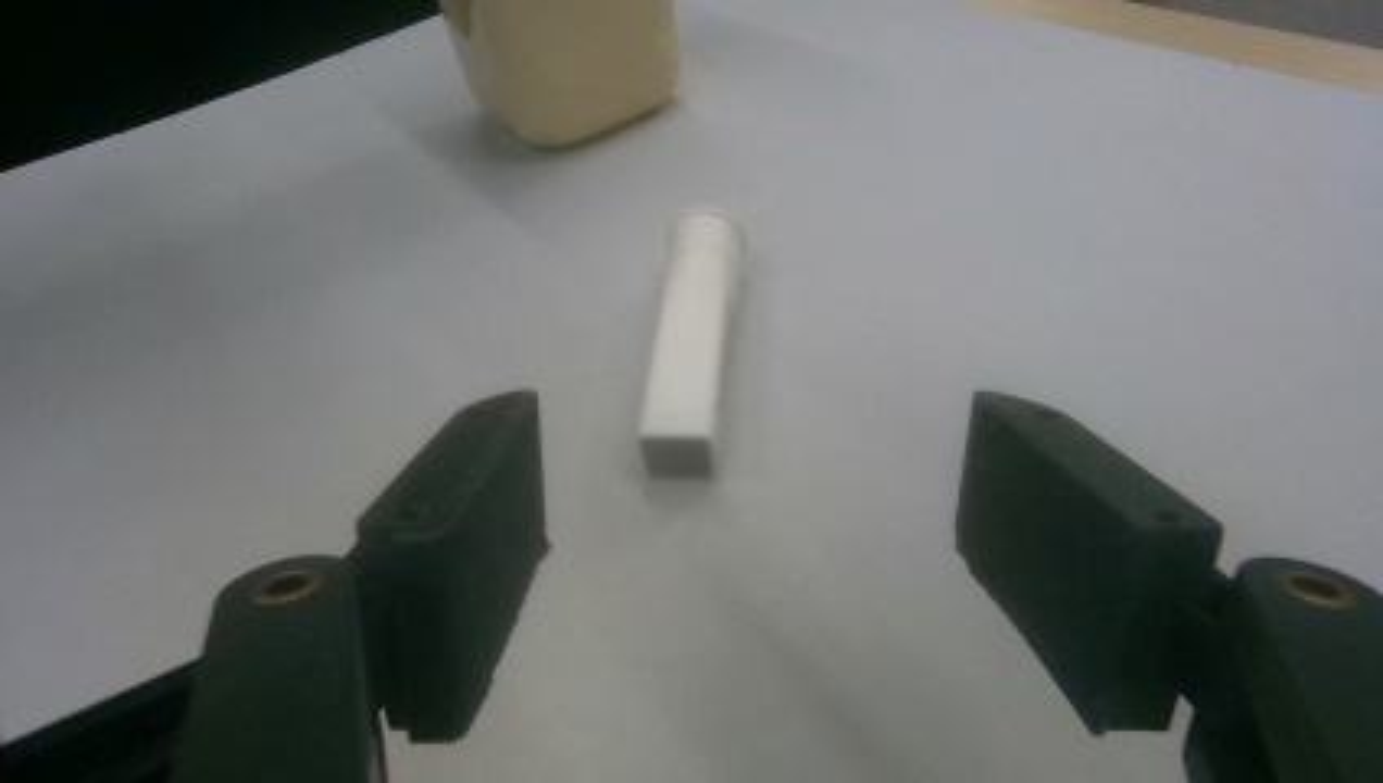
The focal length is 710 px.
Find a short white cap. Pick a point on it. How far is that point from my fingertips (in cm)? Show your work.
Where the fingertips would meet: pixel (746, 433), depth ~ 11.2 cm
Short white cap: pixel (693, 344), depth ~ 18.9 cm
Forward = object depth - fingertip depth = 18.9 - 11.2 = 7.7 cm
Right of the fingertips ~ -0.8 cm
Down from the fingertips ~ -1.9 cm
Distance = sqrt(forward**2 + right**2 + down**2) = sqrt(7.7**2 + (-0.8)**2 + (-1.9)**2) = 8.0 cm
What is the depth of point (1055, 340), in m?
0.205
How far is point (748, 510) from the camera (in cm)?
17.8
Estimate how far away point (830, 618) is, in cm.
15.7
